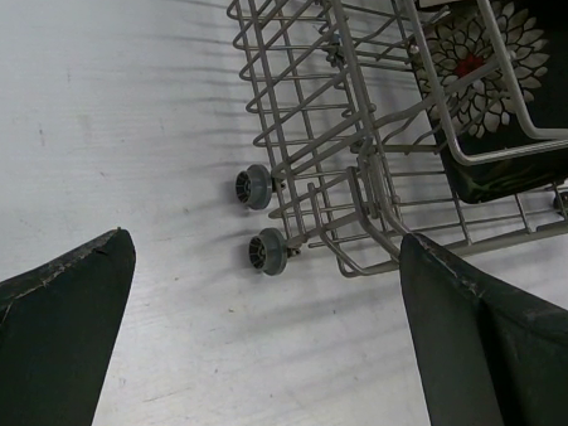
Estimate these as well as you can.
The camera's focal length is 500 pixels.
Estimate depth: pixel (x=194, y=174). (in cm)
38.3

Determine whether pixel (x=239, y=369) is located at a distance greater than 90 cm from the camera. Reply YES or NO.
NO

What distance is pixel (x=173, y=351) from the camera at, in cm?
33.7

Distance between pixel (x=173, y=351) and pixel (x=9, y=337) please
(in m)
0.263

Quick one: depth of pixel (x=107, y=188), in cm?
34.5

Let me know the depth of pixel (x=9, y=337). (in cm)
8.6

